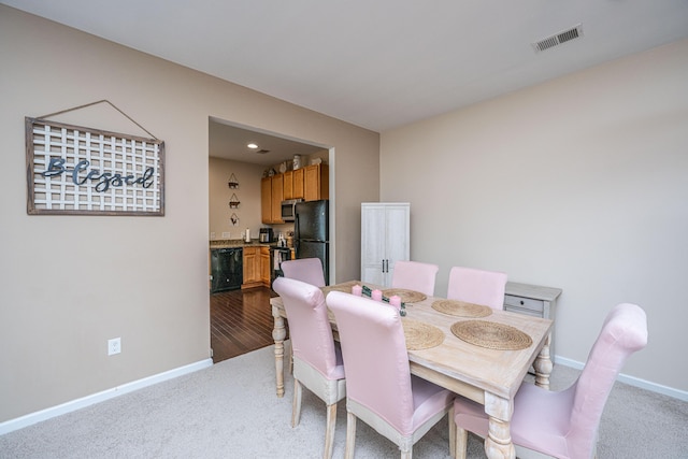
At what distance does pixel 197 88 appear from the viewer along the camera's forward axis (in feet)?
8.43

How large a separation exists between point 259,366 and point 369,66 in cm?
288

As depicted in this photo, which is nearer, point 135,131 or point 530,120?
point 135,131

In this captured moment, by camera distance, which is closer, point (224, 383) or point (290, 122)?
point (224, 383)

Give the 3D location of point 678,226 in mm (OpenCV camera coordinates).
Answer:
(2562, -25, 2191)

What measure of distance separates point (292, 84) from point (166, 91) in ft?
3.62

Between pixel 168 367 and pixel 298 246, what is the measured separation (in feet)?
7.27

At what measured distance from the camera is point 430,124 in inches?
146

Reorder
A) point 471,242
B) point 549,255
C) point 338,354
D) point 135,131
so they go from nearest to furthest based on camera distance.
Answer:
point 338,354, point 135,131, point 549,255, point 471,242

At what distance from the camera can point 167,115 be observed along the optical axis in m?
2.41

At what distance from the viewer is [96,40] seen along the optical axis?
209 centimetres

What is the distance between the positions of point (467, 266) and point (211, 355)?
2.88m

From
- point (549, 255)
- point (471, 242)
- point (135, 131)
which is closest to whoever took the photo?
point (135, 131)

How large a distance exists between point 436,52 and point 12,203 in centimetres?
315

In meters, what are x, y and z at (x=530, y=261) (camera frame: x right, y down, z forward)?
(1.90, 0.33, 2.91)

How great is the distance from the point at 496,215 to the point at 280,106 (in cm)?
265

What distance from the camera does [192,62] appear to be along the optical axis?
2.44 m

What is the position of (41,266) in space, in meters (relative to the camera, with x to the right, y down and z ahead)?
(-2.03, 0.25, 1.92)

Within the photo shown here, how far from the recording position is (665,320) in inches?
88.4

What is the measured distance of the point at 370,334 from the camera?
4.16ft

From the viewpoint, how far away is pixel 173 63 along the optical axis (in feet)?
7.99

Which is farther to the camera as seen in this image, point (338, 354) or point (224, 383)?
point (224, 383)

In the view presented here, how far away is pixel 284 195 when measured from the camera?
538 centimetres
